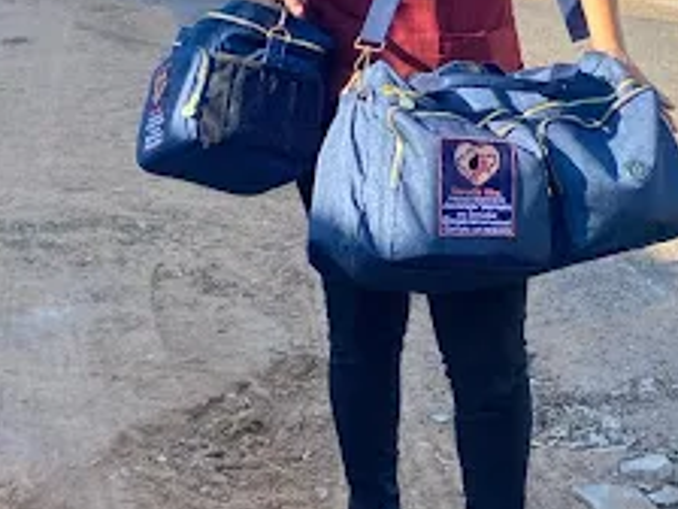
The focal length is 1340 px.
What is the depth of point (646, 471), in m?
3.12
